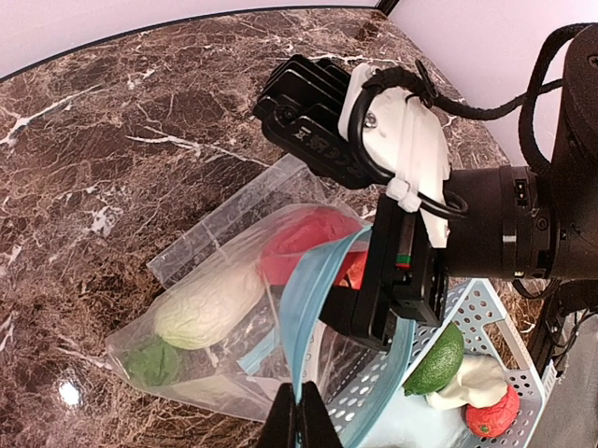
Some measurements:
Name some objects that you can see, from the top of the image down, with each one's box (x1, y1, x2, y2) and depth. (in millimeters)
pale green napa cabbage: [154, 264, 264, 350]; 214 mm
white plastic basket: [327, 279, 549, 448]; 279 mm
green lime: [404, 323, 464, 396]; 261 mm
green lime: [123, 337, 180, 387]; 222 mm
red vegetable: [466, 385, 520, 437]; 255 mm

